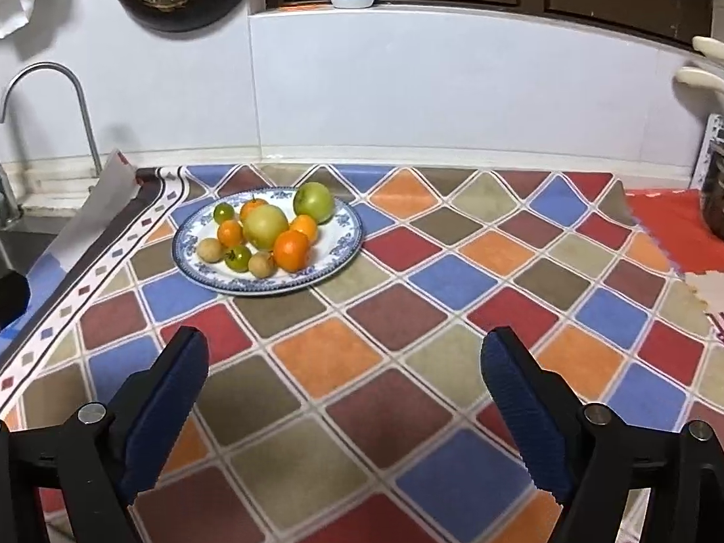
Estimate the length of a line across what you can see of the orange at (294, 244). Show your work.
Physical size ≈ 4.0 cm
Edges: (283, 268), (301, 232)
Size in the image = √((301 − 283)² + (268 − 232)²) = 40 px
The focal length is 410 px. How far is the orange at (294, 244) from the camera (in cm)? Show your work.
Distance = focal length × physical size / size in the image = 410 × 4.0 / 40 = 41.0 cm
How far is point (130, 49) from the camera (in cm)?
49.8
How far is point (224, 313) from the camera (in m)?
0.359
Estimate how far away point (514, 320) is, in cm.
33.9
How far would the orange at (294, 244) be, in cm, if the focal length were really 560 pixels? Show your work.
Distance = focal length × physical size / size in the image = 560 × 4.0 / 40 = 56.0 cm
